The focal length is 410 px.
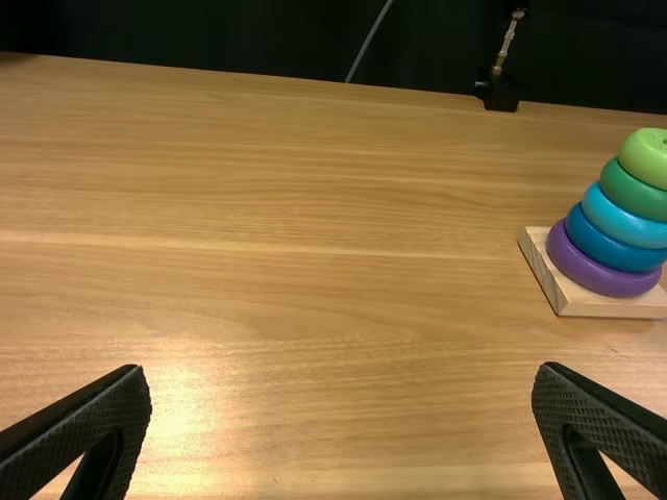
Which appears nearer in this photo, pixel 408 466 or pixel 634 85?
pixel 408 466

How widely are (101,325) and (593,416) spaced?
0.255 m

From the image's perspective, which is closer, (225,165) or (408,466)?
(408,466)

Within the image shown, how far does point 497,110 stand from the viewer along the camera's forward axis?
0.567m

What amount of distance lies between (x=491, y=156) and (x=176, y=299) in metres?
0.370

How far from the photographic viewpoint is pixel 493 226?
1.191 ft

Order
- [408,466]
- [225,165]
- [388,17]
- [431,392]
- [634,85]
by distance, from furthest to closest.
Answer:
[634,85] > [388,17] > [225,165] > [431,392] > [408,466]

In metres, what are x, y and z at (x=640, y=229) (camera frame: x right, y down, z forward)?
(0.189, -0.011, 0.251)

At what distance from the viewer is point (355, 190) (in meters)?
0.381

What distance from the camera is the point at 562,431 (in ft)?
0.235

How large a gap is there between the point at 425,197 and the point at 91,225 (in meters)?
0.282

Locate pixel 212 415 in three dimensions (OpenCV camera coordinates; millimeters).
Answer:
(-65, 87, 210)

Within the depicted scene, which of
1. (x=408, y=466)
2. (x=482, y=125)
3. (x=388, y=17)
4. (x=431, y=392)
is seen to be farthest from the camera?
(x=388, y=17)

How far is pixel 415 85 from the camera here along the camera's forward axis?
66.3 cm

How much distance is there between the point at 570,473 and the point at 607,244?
0.800 ft

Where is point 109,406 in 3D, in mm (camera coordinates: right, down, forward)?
(-39, 27, 69)

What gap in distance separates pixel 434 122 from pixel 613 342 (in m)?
0.331

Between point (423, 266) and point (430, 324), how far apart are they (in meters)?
0.056

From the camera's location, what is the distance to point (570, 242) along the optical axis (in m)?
0.293

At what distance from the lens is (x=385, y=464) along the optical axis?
202mm

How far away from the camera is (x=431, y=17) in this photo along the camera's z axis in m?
0.565

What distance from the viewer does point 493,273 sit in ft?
1.039

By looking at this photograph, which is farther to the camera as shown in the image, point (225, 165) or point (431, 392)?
point (225, 165)
